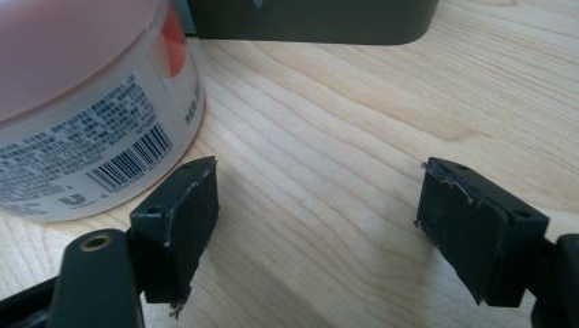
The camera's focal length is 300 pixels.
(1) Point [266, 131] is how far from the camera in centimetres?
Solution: around 12.2 cm
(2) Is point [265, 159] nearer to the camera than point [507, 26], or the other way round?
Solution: point [265, 159]
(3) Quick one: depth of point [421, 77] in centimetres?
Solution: around 13.6 cm
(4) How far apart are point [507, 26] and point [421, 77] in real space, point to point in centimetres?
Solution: around 6.3 cm
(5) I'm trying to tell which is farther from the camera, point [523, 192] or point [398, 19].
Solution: point [398, 19]
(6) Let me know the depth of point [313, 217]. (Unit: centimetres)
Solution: around 10.4 cm
